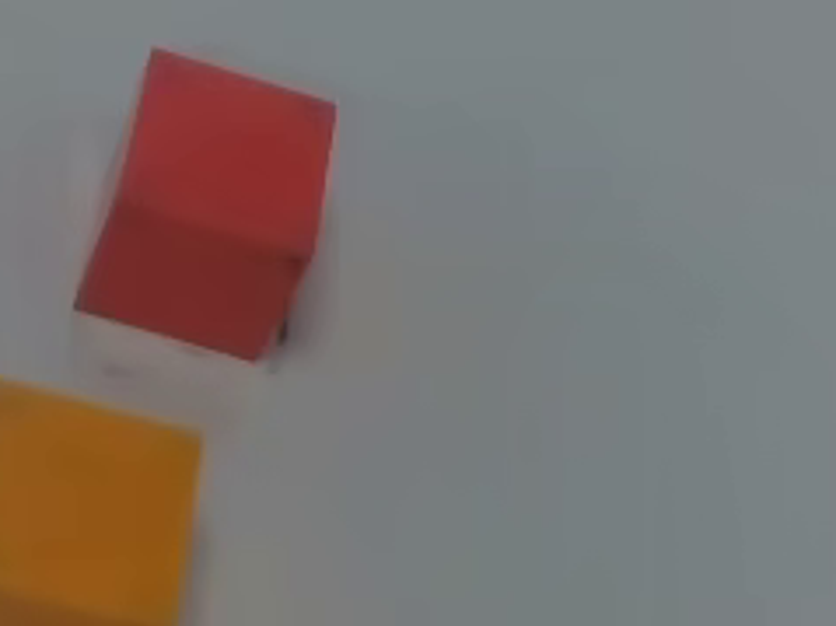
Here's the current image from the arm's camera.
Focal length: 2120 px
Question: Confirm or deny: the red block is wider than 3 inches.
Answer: Nope.

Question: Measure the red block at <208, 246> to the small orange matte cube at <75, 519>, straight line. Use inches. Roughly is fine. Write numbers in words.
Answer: Three inches.

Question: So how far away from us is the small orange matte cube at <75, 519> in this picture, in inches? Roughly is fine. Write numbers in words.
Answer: Fourteen inches.

